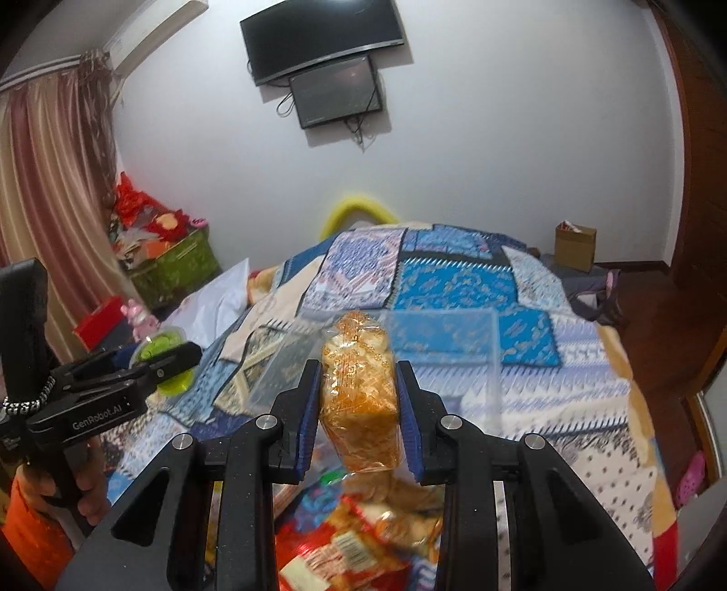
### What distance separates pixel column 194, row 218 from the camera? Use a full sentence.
The camera's distance to pixel column 194, row 218 comes out to 1.57 meters.

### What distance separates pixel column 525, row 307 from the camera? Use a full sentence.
The camera's distance to pixel column 525, row 307 comes out to 0.38 meters.

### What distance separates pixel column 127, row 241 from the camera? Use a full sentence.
The camera's distance to pixel column 127, row 241 comes out to 1.32 meters.

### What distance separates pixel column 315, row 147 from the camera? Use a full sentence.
The camera's distance to pixel column 315, row 147 comes out to 1.23 meters.

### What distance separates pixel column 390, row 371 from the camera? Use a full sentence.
The camera's distance to pixel column 390, row 371 comes out to 0.11 meters.

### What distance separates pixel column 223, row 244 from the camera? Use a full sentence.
The camera's distance to pixel column 223, row 244 comes out to 1.66 meters.

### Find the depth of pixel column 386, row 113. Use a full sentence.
Along the camera's viewing axis, pixel column 386, row 113 is 1.07 meters out.

